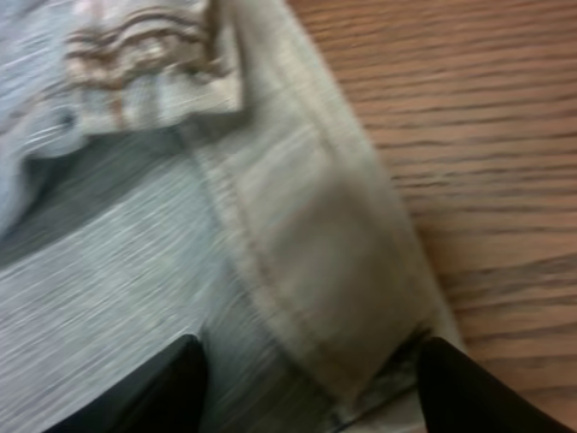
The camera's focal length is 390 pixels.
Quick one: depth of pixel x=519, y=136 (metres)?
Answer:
0.110 metres
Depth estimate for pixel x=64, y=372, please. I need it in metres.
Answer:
0.126 metres
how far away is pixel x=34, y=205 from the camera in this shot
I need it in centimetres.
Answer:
12.3 centimetres
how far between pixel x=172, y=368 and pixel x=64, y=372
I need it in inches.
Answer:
2.8 inches
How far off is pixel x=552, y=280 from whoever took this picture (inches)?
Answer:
4.1 inches
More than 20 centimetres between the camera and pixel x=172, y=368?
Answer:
no
